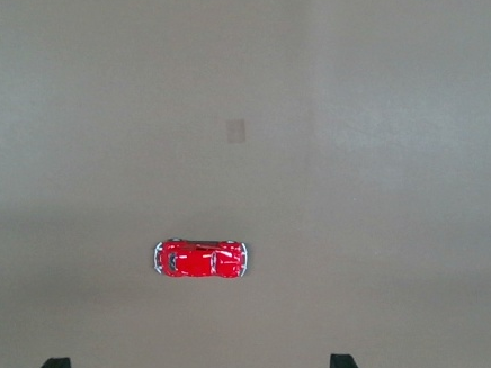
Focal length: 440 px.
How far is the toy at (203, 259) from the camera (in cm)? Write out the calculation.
Actual size ≈ 11.8 cm
Endpoints: (153, 258), (247, 260)
Size in the image = √((247 − 153)² + (260 − 258)²) = 94 px
Depth = focal length × actual size / size in the image = 440 × 11.8 / 94 = 55.2 cm
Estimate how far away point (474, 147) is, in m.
0.572
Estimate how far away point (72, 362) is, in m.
0.575
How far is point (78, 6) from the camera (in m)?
0.529
